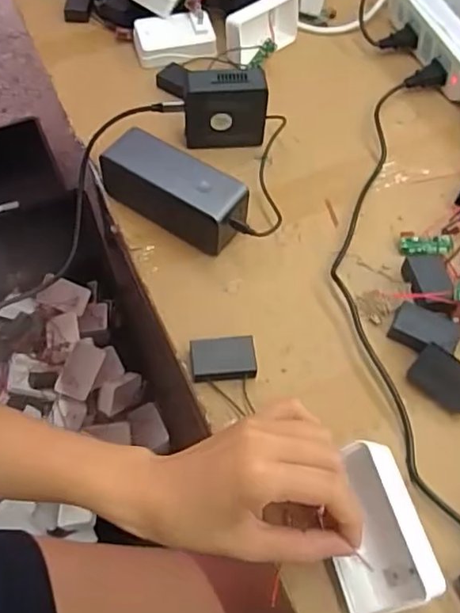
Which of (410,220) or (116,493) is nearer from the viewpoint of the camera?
(116,493)

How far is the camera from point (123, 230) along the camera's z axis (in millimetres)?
507

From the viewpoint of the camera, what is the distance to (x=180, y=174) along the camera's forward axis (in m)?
0.472

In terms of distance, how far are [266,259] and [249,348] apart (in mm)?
95

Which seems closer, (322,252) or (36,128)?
(322,252)

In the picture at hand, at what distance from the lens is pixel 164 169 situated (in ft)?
1.558

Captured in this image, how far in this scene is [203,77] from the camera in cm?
50.8

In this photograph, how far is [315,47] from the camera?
65.0 centimetres

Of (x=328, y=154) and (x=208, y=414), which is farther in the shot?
(x=328, y=154)

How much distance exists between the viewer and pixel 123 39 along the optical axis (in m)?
0.633

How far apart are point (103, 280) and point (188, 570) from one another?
67.2 centimetres

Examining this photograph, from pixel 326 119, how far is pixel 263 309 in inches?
9.06

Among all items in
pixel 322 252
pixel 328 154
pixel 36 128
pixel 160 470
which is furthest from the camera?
pixel 36 128

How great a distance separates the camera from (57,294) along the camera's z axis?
103.9 centimetres

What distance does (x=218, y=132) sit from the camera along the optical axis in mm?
543

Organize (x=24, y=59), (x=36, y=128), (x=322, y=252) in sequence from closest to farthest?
(x=322, y=252) → (x=36, y=128) → (x=24, y=59)

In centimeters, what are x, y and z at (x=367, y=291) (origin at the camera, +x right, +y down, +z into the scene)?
(11.3, -1.4, 48.5)

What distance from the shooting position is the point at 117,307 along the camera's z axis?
1.072m

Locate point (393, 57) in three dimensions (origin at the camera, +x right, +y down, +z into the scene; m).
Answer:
(0.181, -0.277, 0.631)

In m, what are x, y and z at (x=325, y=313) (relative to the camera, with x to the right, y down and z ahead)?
(0.076, 0.005, 0.475)

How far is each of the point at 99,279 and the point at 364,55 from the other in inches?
25.12

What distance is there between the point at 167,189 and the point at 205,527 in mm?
258

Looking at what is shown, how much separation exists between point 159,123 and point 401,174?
0.239m
